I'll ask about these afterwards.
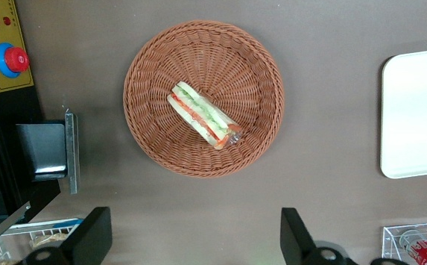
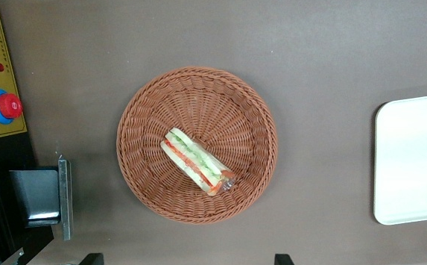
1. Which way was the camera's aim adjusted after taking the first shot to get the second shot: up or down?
up
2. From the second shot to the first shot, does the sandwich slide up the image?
yes
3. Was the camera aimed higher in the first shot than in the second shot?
no
